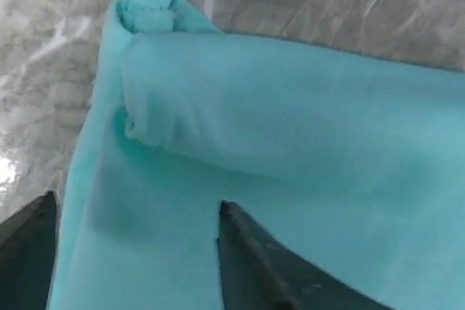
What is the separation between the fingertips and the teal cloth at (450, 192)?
It measures 4.7 inches.
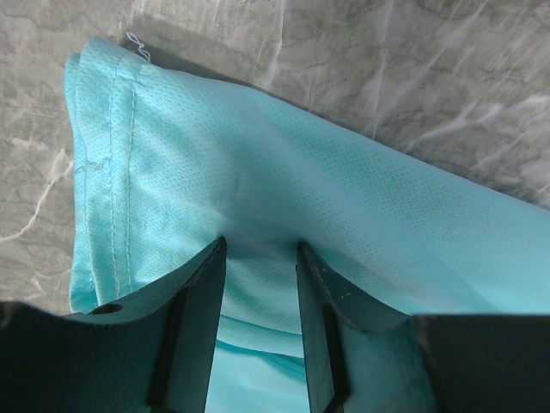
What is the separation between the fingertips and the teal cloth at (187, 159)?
It measures 2.0 inches.
